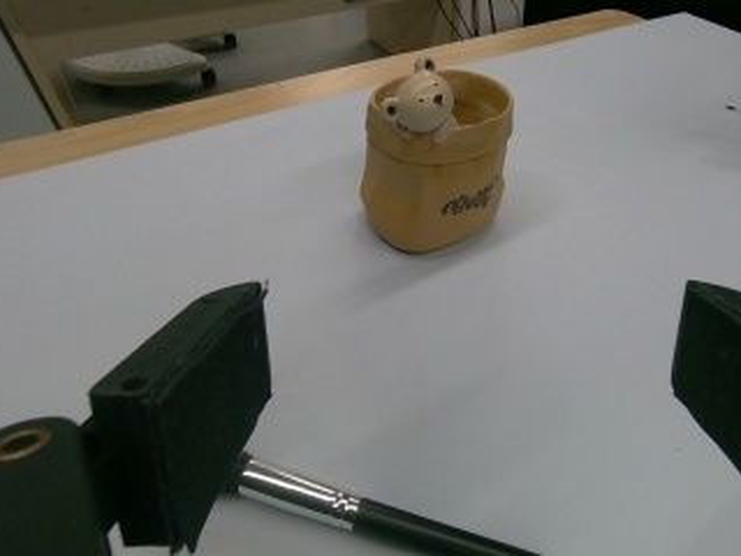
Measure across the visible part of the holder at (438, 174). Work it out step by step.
Physical size: about 7.4 cm
Edge pixels: (367, 150), (504, 162)
Size in the image = sqrt((504 - 367)^2 + (162 - 150)^2) = 138 px
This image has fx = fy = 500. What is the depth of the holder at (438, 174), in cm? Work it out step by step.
Distance from the camera = focal length * physical size / size in the image = 500 * 7.4 / 138 = 26.8 cm
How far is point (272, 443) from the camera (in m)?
0.210
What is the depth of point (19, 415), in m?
0.216
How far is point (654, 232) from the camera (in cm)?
31.3
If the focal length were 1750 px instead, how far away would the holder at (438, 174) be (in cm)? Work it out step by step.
Distance from the camera = focal length * physical size / size in the image = 1750 * 7.4 / 138 = 93.8 cm
